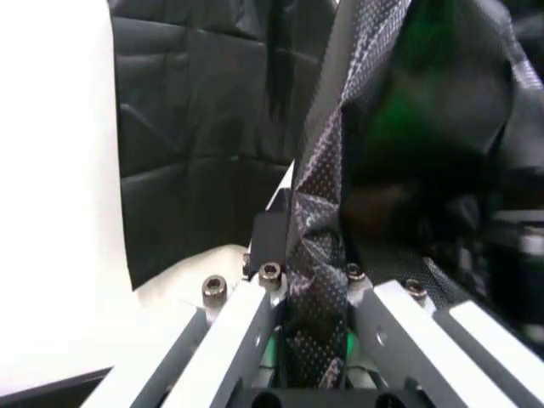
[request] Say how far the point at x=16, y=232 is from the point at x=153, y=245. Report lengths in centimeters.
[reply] Roughly 15.2cm.
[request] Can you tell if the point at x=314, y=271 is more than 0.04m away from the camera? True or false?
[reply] true
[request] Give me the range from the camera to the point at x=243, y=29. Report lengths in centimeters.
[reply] It's roughly 34.2cm from the lens.
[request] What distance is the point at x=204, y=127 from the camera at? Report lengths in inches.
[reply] 13.6in or so.
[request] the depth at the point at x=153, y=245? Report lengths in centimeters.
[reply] 35.1cm.
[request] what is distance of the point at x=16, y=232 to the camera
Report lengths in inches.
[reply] 12.6in.
